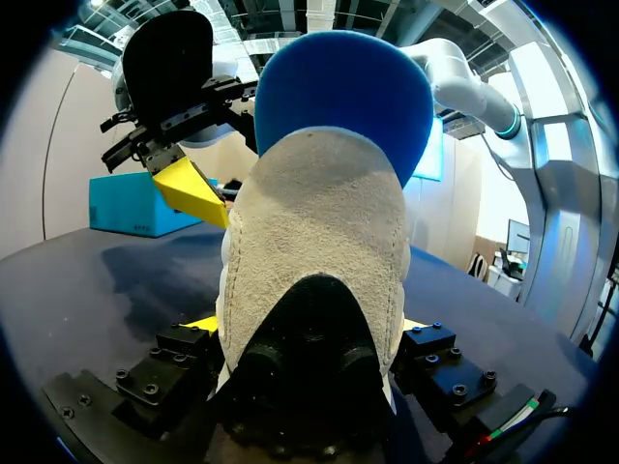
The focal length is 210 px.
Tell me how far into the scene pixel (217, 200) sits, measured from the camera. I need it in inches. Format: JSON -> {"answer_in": 3.1}
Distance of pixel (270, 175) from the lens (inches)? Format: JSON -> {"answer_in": 2.9}
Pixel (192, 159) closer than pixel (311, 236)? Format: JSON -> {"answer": false}
